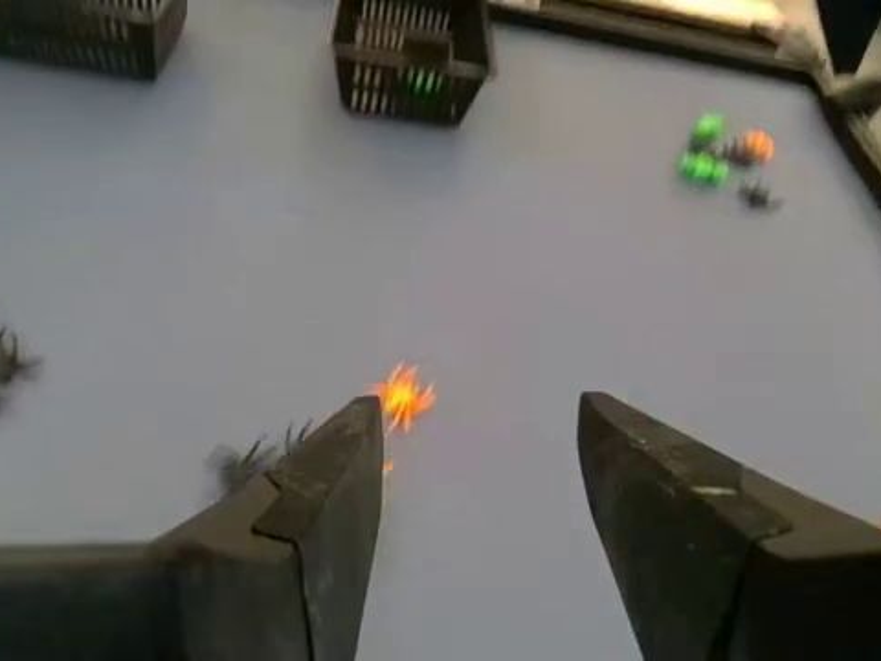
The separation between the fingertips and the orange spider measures 185 mm.
